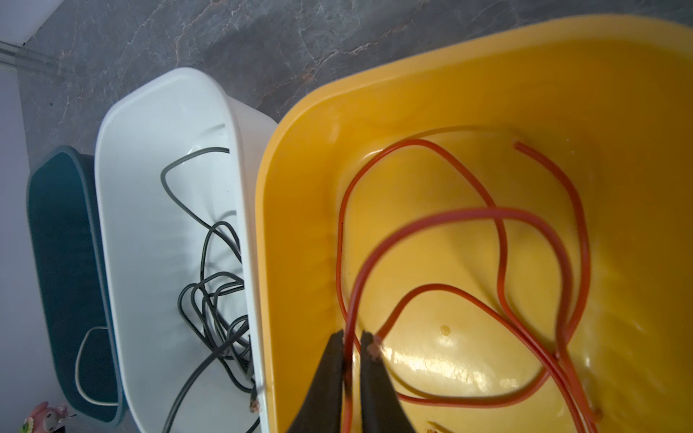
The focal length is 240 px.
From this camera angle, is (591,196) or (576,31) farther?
(591,196)

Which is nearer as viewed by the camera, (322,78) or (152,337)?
(322,78)

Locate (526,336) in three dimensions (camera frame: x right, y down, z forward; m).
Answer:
(0.092, 0.063, 0.127)

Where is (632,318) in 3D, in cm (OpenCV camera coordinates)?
(11.5, 4.2, 9.9)

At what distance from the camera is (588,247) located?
113mm

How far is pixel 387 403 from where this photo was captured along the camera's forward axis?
2.41 inches

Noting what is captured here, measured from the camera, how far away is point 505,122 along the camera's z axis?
113 mm

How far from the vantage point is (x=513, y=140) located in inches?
4.79

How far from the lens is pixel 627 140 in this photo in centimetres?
8.4

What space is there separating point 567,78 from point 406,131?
67 millimetres

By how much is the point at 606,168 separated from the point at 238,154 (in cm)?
16.7

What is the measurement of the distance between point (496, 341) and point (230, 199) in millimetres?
219

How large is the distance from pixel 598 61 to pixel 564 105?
0.079 feet

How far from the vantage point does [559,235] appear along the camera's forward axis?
11.8cm

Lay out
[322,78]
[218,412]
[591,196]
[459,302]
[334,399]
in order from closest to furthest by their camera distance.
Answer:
[334,399] < [591,196] < [459,302] < [322,78] < [218,412]

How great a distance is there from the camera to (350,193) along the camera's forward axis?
0.535 ft

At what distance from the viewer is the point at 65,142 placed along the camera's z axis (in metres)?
0.38
